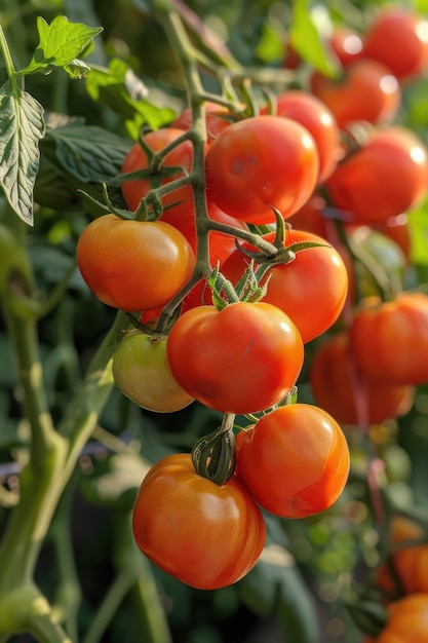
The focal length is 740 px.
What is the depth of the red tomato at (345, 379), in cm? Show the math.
Edges: (322, 345), (405, 413)
True size: about 10.0 cm
Apparent size = sqrt((405 - 322)^2 + (413 - 345)^2) = 107 px
Distance from the camera = focal length * true size / apparent size = 740 * 10.0 / 107 = 69.2 cm
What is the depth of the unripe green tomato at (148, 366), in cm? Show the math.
Edges: (131, 331), (167, 413)
True size: about 4.2 cm
Apparent size = sqrt((167 - 131)^2 + (413 - 331)^2) = 90 px
Distance from the camera = focal length * true size / apparent size = 740 * 4.2 / 90 = 34.5 cm
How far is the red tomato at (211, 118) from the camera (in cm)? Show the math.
Edges: (170, 126), (230, 123)
True size: about 3.7 cm
Apparent size = sqrt((230 - 170)^2 + (126 - 123)^2) = 60 px
Distance from the camera = focal length * true size / apparent size = 740 * 3.7 / 60 = 45.6 cm
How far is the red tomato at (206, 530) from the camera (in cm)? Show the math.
Edges: (137, 495), (260, 555)
True size: about 6.5 cm
Apparent size = sqrt((260 - 137)^2 + (555 - 495)^2) = 137 px
Distance from the camera = focal length * true size / apparent size = 740 * 6.5 / 137 = 35.1 cm
